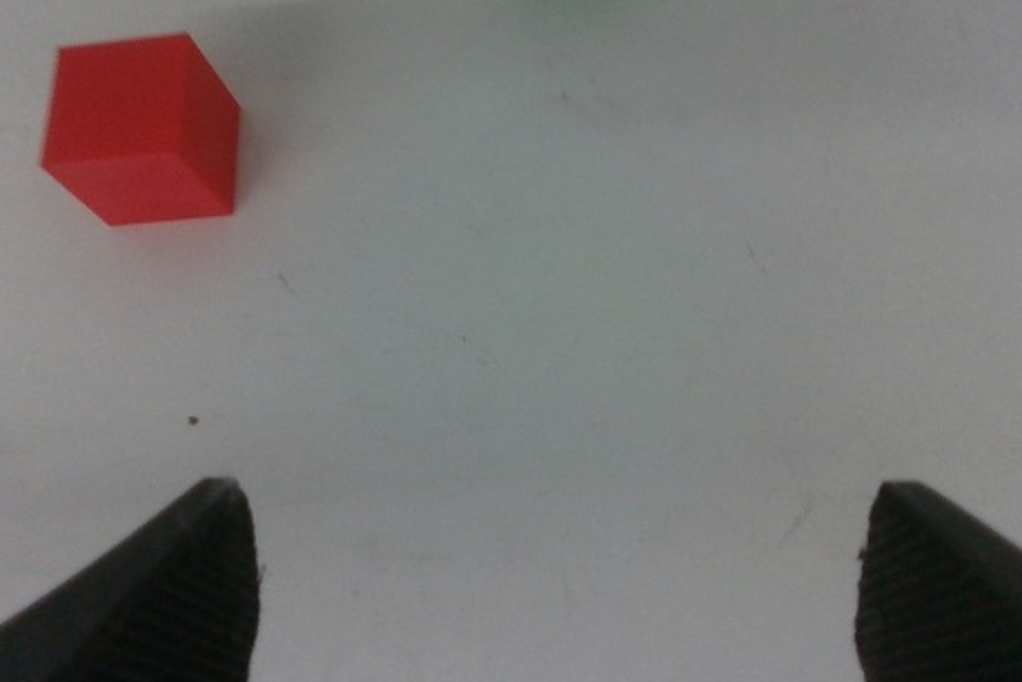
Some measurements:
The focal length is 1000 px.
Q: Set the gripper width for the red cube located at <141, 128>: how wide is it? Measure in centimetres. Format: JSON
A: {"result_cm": 7.2}
